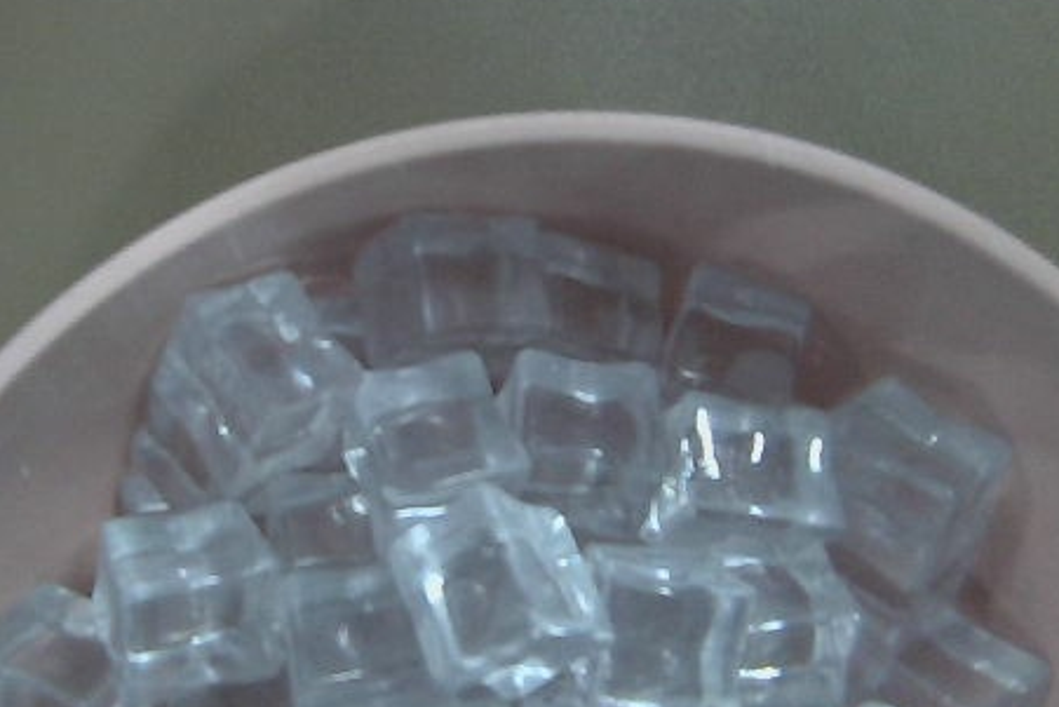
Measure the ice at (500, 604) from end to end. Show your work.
Real size: about 3.1 cm
Edge pixels: (450, 503), (541, 684)
Apparent size = sqrt((541 - 450)^2 + (684 - 503)^2) = 203 px
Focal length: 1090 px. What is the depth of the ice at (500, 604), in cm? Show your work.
Depth = focal length * real size / apparent size = 1090 * 3.1 / 203 = 16.6 cm
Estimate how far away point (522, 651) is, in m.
0.163
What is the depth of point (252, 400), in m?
0.164
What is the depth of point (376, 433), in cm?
16.5
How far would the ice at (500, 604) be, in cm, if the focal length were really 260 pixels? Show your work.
Depth = focal length * real size / apparent size = 260 * 3.1 / 203 = 4.0 cm
